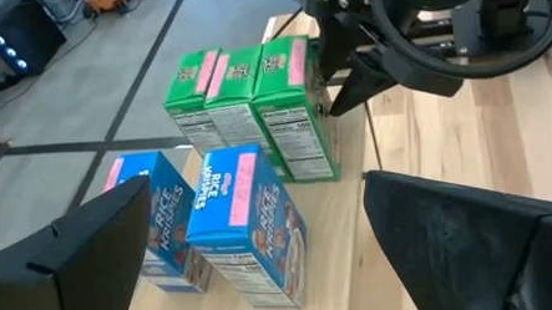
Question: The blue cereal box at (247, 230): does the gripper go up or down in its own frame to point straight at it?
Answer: down

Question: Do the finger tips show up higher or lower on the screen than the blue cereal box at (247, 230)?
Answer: higher

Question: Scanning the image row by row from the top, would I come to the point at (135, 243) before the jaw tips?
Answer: no

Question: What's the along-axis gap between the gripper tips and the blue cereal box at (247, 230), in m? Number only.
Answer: 0.112

